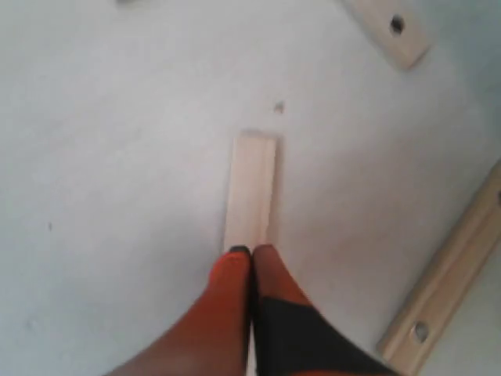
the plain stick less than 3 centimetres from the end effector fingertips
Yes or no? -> No.
